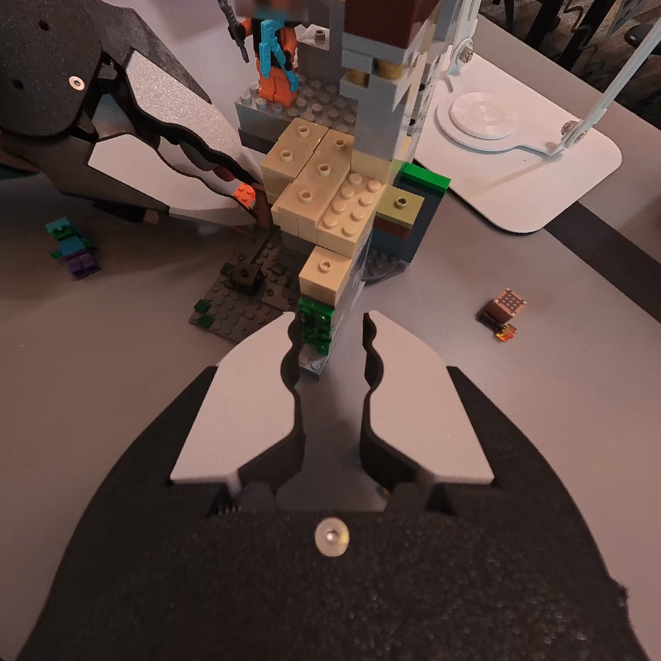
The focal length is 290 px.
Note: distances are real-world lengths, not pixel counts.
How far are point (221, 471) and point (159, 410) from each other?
0.449 ft

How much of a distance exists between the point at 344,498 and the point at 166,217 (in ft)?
0.782

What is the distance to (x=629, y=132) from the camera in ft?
0.925

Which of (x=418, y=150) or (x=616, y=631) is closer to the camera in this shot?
(x=616, y=631)

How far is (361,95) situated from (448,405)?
0.094 m

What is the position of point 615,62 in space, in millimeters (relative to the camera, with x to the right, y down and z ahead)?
(1540, -1439, 1569)

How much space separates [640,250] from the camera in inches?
8.96

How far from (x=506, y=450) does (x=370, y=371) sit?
1.86 inches

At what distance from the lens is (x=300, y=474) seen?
162 millimetres

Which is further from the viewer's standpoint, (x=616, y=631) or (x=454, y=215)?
(x=454, y=215)

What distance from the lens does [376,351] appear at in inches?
3.93

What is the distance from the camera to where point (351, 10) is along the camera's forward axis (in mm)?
70

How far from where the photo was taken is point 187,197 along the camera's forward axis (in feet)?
0.586

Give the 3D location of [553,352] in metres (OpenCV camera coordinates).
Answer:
(0.151, 0.015, 0.194)

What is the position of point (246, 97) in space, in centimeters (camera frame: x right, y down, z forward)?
(-3.8, -10.5, 13.2)

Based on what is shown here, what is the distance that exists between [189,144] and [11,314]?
16.4cm

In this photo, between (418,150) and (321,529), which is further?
(418,150)

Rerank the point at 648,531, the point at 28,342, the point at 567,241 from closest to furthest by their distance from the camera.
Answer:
the point at 648,531, the point at 28,342, the point at 567,241

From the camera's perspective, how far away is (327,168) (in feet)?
0.370

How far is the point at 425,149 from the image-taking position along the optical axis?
0.260m

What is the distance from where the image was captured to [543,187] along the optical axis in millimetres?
246

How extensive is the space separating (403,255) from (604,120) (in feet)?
0.923

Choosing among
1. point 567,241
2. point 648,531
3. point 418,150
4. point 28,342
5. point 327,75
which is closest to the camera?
point 327,75
